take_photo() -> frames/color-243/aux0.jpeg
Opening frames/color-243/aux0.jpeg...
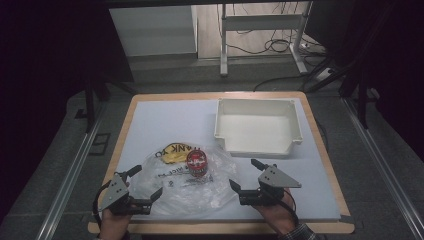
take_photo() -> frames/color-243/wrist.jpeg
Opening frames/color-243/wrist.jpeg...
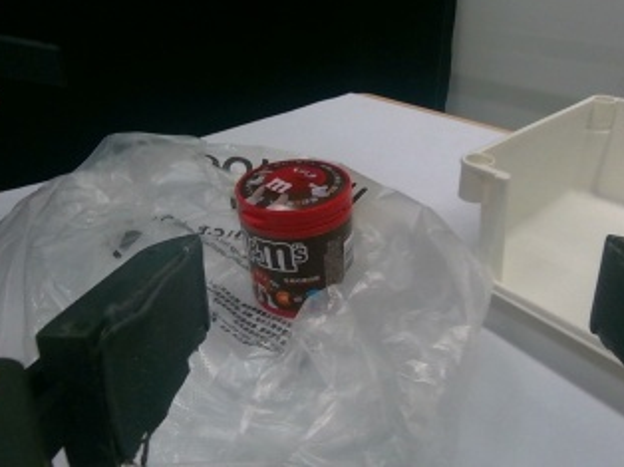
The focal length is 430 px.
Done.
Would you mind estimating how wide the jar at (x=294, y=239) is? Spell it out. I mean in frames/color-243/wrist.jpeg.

Two inches

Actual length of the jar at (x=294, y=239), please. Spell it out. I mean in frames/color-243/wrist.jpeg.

Four inches

